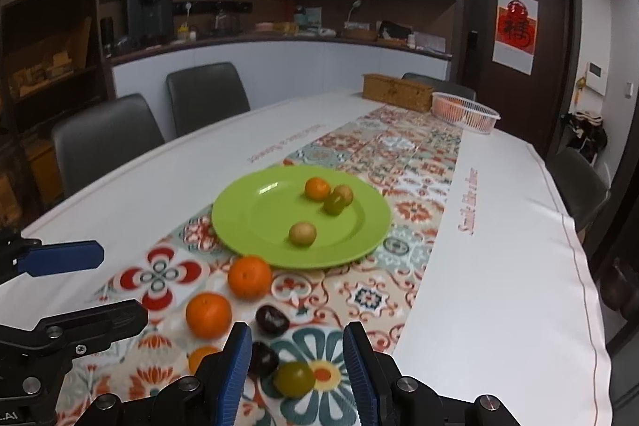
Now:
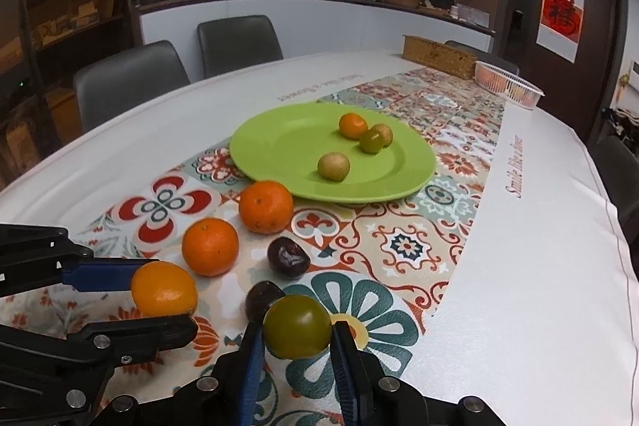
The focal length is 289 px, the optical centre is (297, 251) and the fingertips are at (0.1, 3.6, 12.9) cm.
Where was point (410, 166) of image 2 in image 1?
[369, 223]
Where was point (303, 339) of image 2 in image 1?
[294, 379]
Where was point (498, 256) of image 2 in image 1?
[449, 294]
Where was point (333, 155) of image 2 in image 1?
[301, 225]
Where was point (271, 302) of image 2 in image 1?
[263, 357]
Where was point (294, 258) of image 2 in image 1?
[277, 321]
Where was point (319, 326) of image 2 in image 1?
[304, 369]
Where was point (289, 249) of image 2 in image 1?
[273, 313]
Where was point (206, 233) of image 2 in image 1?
[206, 306]
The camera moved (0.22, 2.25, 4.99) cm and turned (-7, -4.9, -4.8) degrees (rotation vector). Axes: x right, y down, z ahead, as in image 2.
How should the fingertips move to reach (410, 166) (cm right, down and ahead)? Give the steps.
Match in image 1: (369, 223)
Lens distortion: too large to triangulate
Depth by eye ~ 26.6 cm
Right of the camera ~ 11.3 cm
Down from the camera ~ -8.6 cm
From the fingertips = (right, down, depth) - fingertips = (11.3, -8.6, 26.6) - (0.1, 3.6, 12.9) = (11.2, -12.2, 13.7) cm
Between the fingers? no
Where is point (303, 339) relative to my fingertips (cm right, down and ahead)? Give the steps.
Match in image 1: (294, 379)
Lens distortion: small
With the camera's turn undone = (294, 379) rotated by (7, 4.9, 4.8) degrees = (310, 339)
Disparity in x = 310 - 303 = 7 px, too small to triangulate
Depth by eye ~ 11.2 cm
Right of the camera = (x - centre x) * depth / focal length = (303 - 297) * 11.2 / 289 = 0.2 cm
Down from the camera = (y - centre y) * depth / focal length = (339 - 251) * 11.2 / 289 = 3.4 cm
From the fingertips = (right, down, depth) - fingertips = (0.2, 3.4, 11.2) - (0.1, 3.6, 12.9) = (0.1, -0.2, -1.7) cm
Between the fingers? yes
